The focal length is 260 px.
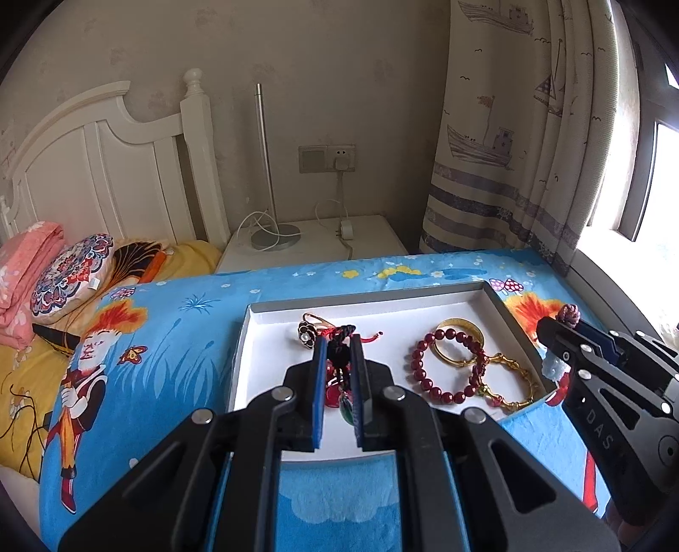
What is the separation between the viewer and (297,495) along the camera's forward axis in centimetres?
14.5

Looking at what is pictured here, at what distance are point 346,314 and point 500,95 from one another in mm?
573

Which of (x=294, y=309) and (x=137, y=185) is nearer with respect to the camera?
(x=294, y=309)

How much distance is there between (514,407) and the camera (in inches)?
7.11

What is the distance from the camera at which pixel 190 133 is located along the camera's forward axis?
0.573 metres

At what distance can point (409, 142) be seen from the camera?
0.741 metres

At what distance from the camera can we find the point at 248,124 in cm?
65.3

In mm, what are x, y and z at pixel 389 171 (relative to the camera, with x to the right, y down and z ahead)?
(169, -353, 794)

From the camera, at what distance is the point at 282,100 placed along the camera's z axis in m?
0.626

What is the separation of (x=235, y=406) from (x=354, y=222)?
27.86 inches

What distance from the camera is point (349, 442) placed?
18.1 cm

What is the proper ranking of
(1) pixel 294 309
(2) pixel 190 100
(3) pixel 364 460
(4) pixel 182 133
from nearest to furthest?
(3) pixel 364 460, (1) pixel 294 309, (2) pixel 190 100, (4) pixel 182 133

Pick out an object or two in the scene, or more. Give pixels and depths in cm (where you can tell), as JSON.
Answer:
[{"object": "white headboard", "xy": [106, 170]}, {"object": "curtain", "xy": [522, 128], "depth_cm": 39.6}, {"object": "bright window", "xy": [649, 178]}, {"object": "grey socket plate", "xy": [327, 158], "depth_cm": 75.0}, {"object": "slim silver lamp pole", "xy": [264, 161], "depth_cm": 65.1}, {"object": "white nightstand", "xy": [314, 240], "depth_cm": 73.8}]

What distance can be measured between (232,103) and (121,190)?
487mm

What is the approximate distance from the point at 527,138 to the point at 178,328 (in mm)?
707

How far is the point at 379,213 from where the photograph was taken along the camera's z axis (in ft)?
2.881

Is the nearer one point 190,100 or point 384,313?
point 384,313

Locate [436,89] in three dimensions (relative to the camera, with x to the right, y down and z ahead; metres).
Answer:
(0.314, -0.608, 0.634)
